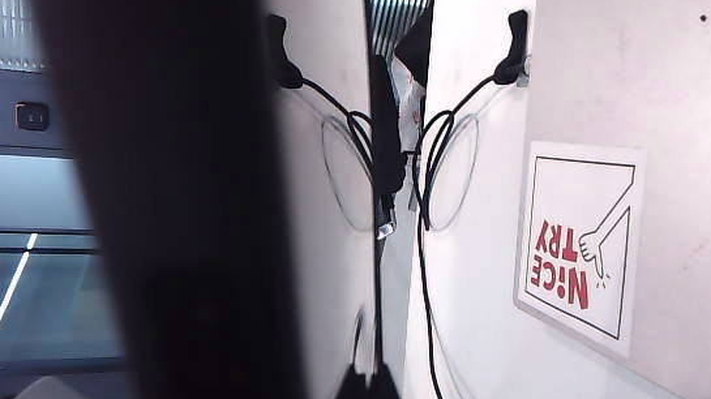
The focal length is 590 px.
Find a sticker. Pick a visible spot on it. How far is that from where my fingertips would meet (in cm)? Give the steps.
Where the fingertips would meet: pixel (348, 391), depth ≈ 9.6 cm
Sticker: pixel (583, 189), depth ≈ 28.9 cm
Forward = object depth - fingertip depth = 28.9 - 9.6 = 19.3 cm
Right of the fingertips ≈ 9.6 cm
Down from the fingertips ≈ -2.3 cm
Straight-line distance = √(forward² + right² + down²) = √(19.3² + 9.6² + (-2.3)²) = 21.7 cm
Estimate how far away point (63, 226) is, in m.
2.91
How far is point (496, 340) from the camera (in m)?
0.40
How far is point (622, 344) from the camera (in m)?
0.26
